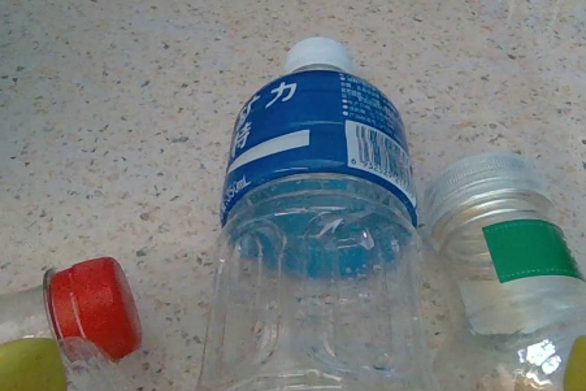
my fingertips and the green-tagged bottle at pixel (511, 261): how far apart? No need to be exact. That's about 8 centimeters.
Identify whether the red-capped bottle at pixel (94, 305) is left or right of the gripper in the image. Left, no doubt.
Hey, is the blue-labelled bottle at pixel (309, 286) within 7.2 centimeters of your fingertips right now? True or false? True
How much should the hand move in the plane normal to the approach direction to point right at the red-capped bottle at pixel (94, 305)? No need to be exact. You'd move 6 centimeters to the left and 2 centimeters down.
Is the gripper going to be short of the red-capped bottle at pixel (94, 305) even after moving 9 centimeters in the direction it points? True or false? False
